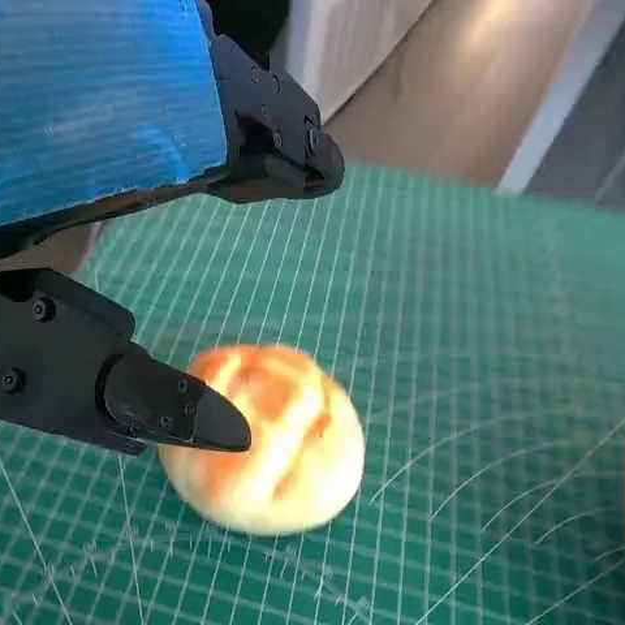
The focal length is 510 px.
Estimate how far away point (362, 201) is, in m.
0.32
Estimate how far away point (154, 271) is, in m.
0.28
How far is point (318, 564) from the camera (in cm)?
18.9
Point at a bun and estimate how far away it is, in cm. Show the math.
Pixel: (270, 439)
Opposite edges: (233, 530), (302, 351)
Span in pixels = √((302 - 233)² + (530 - 351)²) = 192 px
True span ≈ 7.0 cm
Distance = focal length × true span / span in pixels = 510 × 7.0 / 192 = 18.6 cm
